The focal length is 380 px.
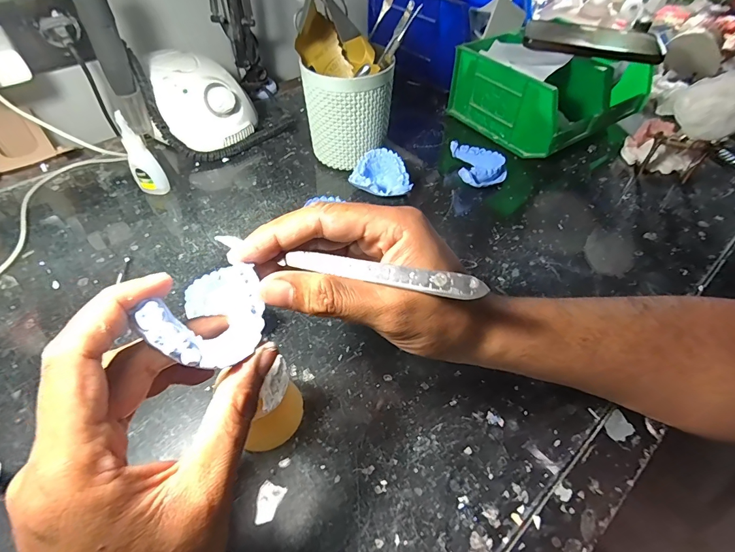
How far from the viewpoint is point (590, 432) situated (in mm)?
262

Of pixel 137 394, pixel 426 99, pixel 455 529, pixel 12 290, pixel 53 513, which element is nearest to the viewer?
pixel 53 513

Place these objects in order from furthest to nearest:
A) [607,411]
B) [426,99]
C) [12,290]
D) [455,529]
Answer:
[426,99] → [12,290] → [607,411] → [455,529]

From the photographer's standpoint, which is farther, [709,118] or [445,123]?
[445,123]

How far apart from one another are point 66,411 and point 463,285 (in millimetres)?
166

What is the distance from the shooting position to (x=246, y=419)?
166 millimetres

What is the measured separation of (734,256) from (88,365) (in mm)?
515

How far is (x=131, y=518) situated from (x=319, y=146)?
39.0 cm

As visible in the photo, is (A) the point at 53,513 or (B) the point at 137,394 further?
(B) the point at 137,394

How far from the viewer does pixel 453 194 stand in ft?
1.395

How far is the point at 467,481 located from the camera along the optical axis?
241 mm

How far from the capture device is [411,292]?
189 mm

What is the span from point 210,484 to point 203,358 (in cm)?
5.0

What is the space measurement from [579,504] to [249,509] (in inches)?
7.96

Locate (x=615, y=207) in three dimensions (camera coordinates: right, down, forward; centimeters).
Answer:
(26.9, -7.5, 41.2)

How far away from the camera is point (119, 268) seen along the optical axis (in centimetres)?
34.9

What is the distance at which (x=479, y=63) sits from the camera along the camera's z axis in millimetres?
463

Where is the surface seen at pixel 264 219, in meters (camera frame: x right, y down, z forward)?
(-0.108, -0.060, 0.400)

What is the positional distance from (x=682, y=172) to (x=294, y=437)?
0.511m

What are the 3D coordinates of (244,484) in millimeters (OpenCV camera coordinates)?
(-77, 130, 237)

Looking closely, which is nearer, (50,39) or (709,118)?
(709,118)

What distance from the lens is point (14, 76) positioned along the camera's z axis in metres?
0.373

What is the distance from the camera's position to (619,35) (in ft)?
1.624
